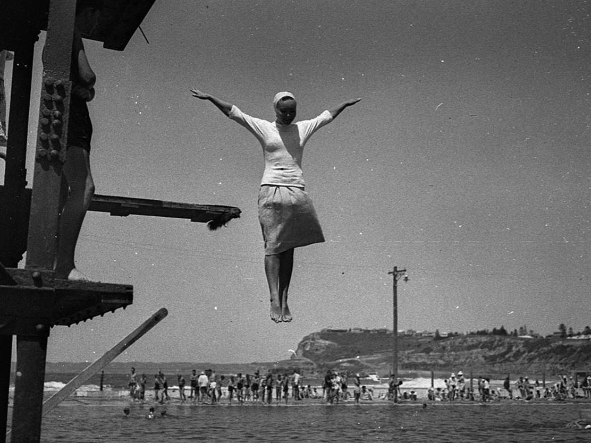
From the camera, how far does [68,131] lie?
15.6 feet

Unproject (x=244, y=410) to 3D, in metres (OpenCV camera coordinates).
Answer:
(-2.71, 10.01, 43.21)

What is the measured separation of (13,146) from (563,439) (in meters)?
33.3

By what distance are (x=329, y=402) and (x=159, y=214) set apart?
42.9 meters

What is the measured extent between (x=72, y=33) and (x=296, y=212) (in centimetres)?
179

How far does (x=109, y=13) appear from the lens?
5537 mm

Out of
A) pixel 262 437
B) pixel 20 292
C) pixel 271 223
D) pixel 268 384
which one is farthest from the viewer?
pixel 268 384

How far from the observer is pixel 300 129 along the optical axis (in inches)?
214

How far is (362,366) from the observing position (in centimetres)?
7758

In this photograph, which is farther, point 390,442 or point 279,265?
point 390,442

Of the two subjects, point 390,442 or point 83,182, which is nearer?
point 83,182

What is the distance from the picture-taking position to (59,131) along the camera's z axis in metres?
4.28

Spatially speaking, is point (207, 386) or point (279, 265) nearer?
point (279, 265)

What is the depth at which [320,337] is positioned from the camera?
214 ft

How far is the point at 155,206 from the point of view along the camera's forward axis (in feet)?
21.4

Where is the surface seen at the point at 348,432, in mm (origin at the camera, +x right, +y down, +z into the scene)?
(2045, 8087, 31281)

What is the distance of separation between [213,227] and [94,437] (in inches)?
1011

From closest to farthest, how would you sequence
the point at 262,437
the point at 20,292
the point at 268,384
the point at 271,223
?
1. the point at 20,292
2. the point at 271,223
3. the point at 262,437
4. the point at 268,384

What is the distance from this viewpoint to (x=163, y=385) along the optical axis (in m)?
48.7

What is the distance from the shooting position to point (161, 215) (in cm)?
659

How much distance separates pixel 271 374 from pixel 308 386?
319 centimetres

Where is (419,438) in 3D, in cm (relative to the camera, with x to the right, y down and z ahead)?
(486, 853, 3208)

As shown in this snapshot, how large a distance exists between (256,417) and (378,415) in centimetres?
686
